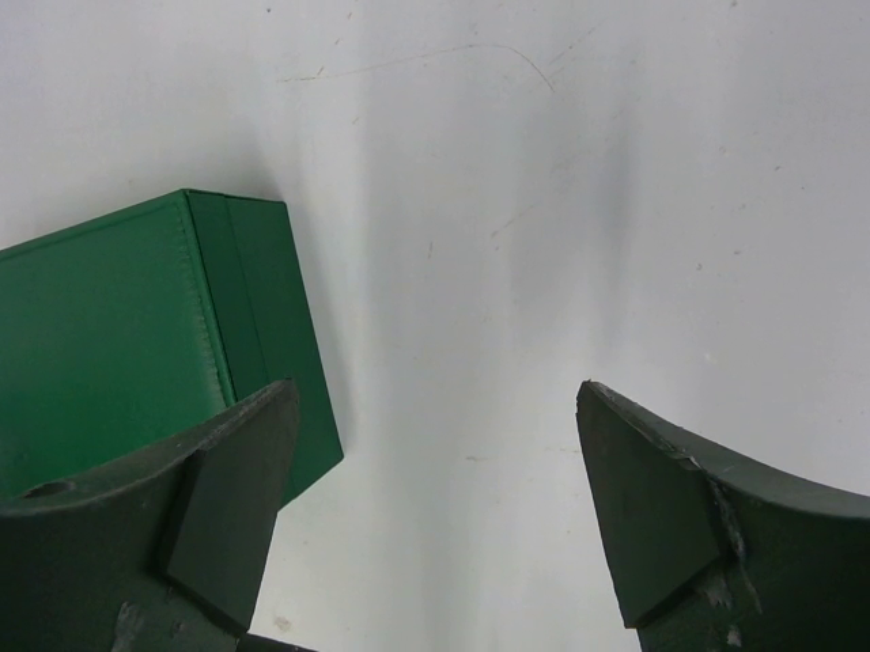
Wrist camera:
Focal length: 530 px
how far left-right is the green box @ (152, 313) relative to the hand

Left by 14.5 cm

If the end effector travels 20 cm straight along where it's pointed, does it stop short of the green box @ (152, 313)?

No

